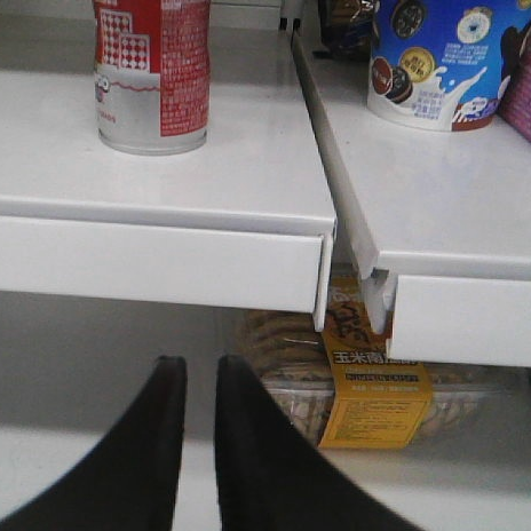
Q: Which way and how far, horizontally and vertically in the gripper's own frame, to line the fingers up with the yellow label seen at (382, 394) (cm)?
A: 13.5 to the right, then 17.7 down
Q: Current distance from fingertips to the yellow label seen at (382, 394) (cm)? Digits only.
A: 34.0
